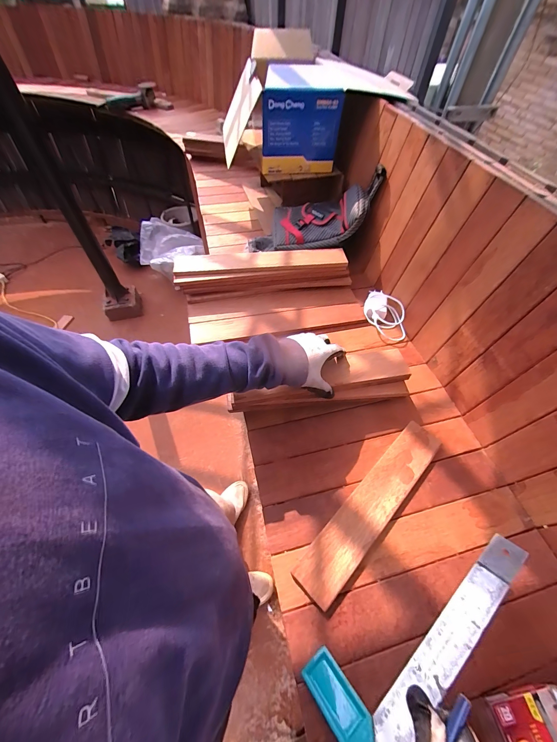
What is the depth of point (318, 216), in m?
0.735
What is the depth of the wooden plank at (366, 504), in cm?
46.7
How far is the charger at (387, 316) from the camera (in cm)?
71.4
